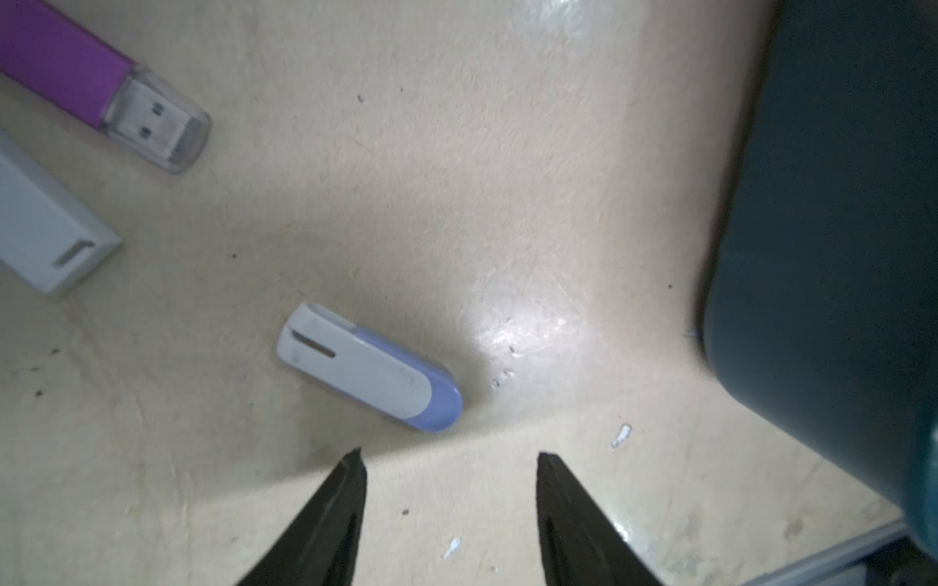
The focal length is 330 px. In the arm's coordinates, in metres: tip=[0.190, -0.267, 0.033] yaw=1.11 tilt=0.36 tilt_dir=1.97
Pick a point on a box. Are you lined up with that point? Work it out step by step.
Box: pixel (837, 228)
Spot straight below the gripper: (443, 427)
Error right in the picture ~ 0.096 m
Error up in the picture ~ 0.065 m
Picture right, in the arm's axes = (cos(yaw), sin(yaw)) = (cos(1.11), sin(1.11)) = (0.445, 0.896)
Picture up, in the arm's axes = (-sin(yaw), cos(yaw)) = (-0.896, 0.445)
Move = error right * picture right + error up * picture up = 0.096 * (0.445, 0.896) + 0.065 * (-0.896, 0.445) = (-0.016, 0.115) m
Target = tip + move = (0.190, -0.267) + (-0.016, 0.115) = (0.174, -0.152) m
Length of the move = sqrt((-0.016)**2 + 0.115**2) = 0.116 m
Lined up (within 0.02 m)? 0.116 >= 0.02, so no
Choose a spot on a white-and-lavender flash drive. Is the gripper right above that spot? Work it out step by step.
White-and-lavender flash drive: pixel (369, 367)
Spot straight below the gripper: (443, 427)
Error right in the picture ~ -0.025 m
Error up in the picture ~ 0.027 m
Picture right, in the arm's axes = (cos(yaw), sin(yaw)) = (cos(1.11), sin(1.11)) = (0.445, 0.896)
Picture up, in the arm's axes = (-sin(yaw), cos(yaw)) = (-0.896, 0.445)
Move = error right * picture right + error up * picture up = -0.025 * (0.445, 0.896) + 0.027 * (-0.896, 0.445) = (-0.035, -0.010) m
Target = tip + move = (0.190, -0.267) + (-0.035, -0.010) = (0.155, -0.277) m
Length of the move = sqrt((-0.035)**2 + (-0.010)**2) = 0.036 m
Lined up (within 0.02 m)? 0.036 >= 0.02, so no
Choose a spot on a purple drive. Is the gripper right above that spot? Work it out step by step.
Purple drive: pixel (101, 86)
Spot straight below the gripper: (443, 427)
Error right in the picture ~ -0.078 m
Error up in the picture ~ 0.095 m
Picture right, in the arm's axes = (cos(yaw), sin(yaw)) = (cos(1.11), sin(1.11)) = (0.445, 0.896)
Picture up, in the arm's axes = (-sin(yaw), cos(yaw)) = (-0.896, 0.445)
Move = error right * picture right + error up * picture up = -0.078 * (0.445, 0.896) + 0.095 * (-0.896, 0.445) = (-0.120, -0.028) m
Target = tip + move = (0.190, -0.267) + (-0.120, -0.028) = (0.070, -0.295) m
Length of the move = sqrt((-0.120)**2 + (-0.028)**2) = 0.123 m
Lined up (within 0.02 m)? 0.123 >= 0.02, so no
